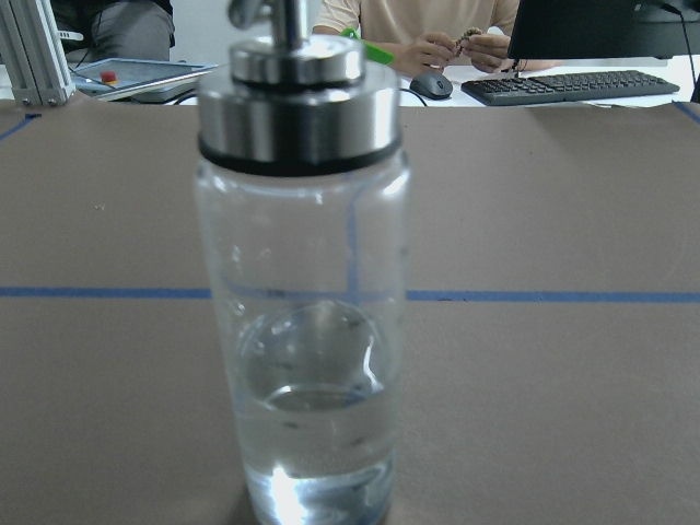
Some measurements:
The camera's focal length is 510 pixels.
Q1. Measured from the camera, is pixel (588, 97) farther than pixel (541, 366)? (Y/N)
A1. Y

